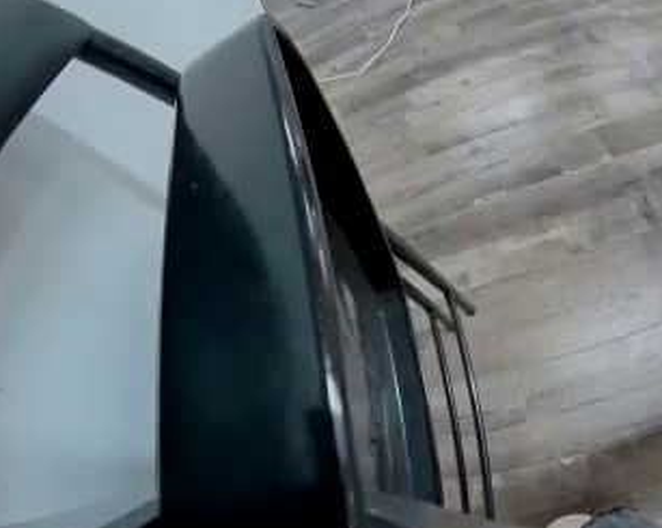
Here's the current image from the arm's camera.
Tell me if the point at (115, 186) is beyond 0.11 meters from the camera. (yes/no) yes
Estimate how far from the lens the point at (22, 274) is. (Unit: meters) 0.13 meters
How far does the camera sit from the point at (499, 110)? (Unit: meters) 0.89 meters
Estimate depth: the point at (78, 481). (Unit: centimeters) 12 centimeters
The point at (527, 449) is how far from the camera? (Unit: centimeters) 59 centimeters
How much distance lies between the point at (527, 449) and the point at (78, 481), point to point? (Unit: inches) 30 inches
